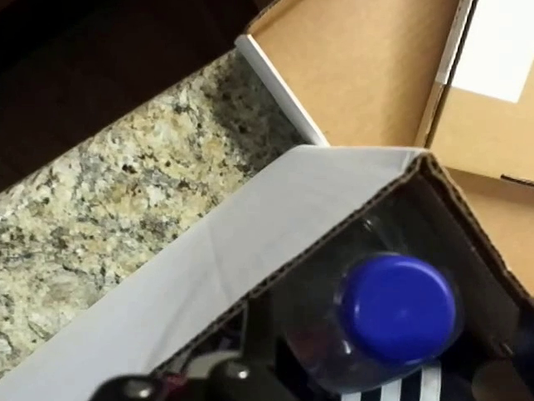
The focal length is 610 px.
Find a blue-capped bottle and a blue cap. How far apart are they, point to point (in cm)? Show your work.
Blue-capped bottle: pixel (366, 302), depth: about 16.2 cm
Blue cap: pixel (399, 302), depth: about 16.2 cm
Difference across the image: about 0.9 cm
Depth difference = 16.2 - 16.2 = 0.0 cm
Distance = sqrt(difference across the image^2 + depth difference^2) = sqrt(0.9^2 + 0.0^2) = 0.9 cm
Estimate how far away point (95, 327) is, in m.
0.324
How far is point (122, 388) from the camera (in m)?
0.112
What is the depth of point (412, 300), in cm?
16.2
